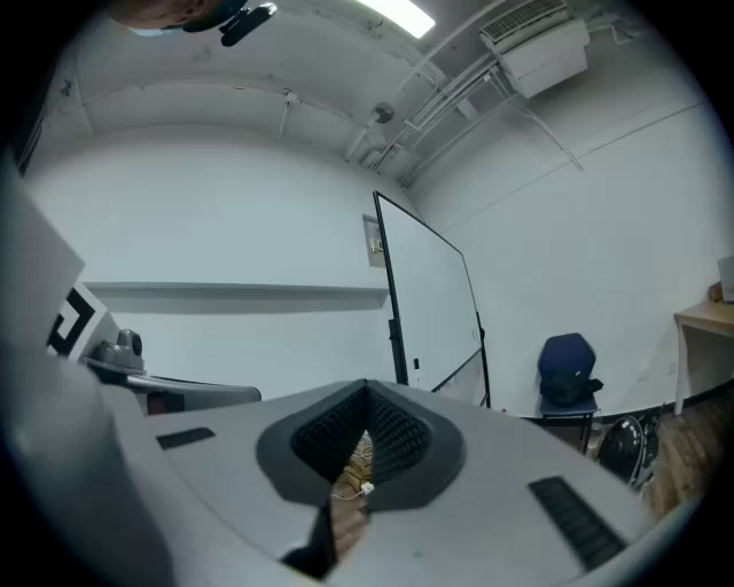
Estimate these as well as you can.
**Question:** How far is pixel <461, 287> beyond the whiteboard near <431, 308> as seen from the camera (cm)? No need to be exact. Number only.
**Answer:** 49

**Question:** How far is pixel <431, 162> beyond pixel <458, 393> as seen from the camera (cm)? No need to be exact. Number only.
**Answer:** 44

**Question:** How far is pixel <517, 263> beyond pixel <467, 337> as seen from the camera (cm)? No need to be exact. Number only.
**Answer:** 18

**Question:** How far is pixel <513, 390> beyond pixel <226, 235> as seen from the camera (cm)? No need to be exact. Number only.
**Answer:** 33

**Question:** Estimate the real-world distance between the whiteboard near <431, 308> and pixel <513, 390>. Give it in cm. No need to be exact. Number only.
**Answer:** 140

